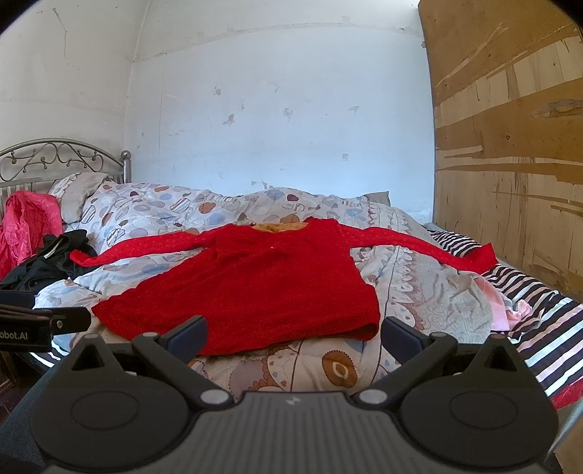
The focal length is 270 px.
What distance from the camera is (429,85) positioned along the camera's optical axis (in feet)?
4.506

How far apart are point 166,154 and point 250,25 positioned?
1169 mm

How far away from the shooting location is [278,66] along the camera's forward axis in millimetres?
1502

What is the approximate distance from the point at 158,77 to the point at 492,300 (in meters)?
2.397

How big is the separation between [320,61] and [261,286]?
1708mm

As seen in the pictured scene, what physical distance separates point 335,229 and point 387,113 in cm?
122.4

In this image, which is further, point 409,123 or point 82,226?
point 409,123

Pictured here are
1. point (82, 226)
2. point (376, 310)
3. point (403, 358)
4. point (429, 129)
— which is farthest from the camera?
point (429, 129)

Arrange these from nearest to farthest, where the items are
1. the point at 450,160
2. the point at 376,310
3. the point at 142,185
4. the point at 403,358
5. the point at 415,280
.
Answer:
the point at 403,358 → the point at 376,310 → the point at 415,280 → the point at 142,185 → the point at 450,160

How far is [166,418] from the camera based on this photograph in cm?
4.4

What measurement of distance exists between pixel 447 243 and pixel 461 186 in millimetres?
622

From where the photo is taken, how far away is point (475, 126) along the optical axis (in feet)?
3.050

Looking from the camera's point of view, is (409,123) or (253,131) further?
(253,131)

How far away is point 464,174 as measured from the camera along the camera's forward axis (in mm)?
1119

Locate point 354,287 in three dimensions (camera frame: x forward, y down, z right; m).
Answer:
(0.340, 0.042, 0.077)

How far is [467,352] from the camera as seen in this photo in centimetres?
7.5

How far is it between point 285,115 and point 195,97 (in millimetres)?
700

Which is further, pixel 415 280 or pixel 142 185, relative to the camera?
pixel 142 185

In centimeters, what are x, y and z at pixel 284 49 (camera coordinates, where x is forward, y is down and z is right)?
(146.0, -139.2, -6.6)

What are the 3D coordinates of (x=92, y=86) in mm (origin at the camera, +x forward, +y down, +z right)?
(1253, -1215, -1471)

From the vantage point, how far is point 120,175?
1.753 meters

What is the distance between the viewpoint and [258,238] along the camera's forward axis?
25.33 inches

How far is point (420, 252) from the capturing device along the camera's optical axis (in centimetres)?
59.3
